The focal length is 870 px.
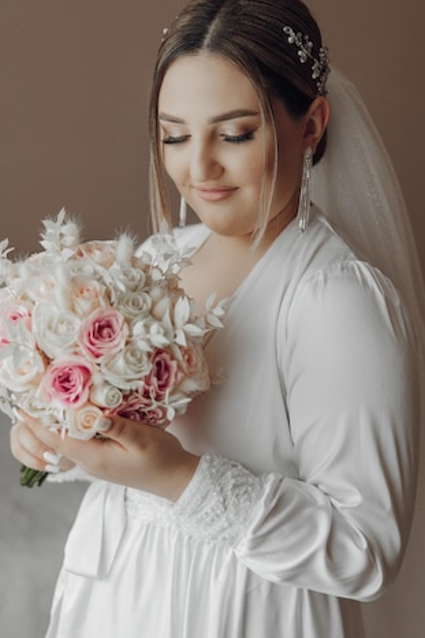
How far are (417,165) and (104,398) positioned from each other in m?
2.76

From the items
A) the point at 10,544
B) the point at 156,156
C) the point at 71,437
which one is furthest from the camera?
the point at 10,544

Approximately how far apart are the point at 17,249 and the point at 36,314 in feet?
7.09

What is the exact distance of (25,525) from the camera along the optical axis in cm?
237

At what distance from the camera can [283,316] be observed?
1.25 metres

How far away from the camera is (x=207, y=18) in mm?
1222

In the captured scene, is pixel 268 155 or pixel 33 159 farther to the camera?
pixel 33 159

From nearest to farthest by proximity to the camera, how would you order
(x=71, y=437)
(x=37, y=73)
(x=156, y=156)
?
(x=71, y=437) → (x=156, y=156) → (x=37, y=73)

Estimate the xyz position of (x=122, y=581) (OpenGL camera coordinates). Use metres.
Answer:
(-0.14, -0.42, -1.39)

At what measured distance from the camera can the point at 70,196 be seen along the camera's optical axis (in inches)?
123

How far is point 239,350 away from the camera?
1278 mm

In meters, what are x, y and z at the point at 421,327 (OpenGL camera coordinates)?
(0.38, -0.02, -1.60)

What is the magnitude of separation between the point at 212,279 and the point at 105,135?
181 cm

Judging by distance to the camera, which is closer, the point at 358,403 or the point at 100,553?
the point at 358,403

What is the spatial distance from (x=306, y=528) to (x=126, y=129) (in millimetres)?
2212

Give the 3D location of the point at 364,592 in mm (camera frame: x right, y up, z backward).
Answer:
(208, -374, -1202)

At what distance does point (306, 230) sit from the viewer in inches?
52.1

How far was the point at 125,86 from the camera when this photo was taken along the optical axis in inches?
120

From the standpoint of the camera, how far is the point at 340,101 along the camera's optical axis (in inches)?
56.6

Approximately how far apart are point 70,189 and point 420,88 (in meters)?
1.46

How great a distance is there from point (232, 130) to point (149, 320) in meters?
0.30

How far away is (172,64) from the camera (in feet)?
4.06

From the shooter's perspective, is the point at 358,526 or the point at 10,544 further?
the point at 10,544
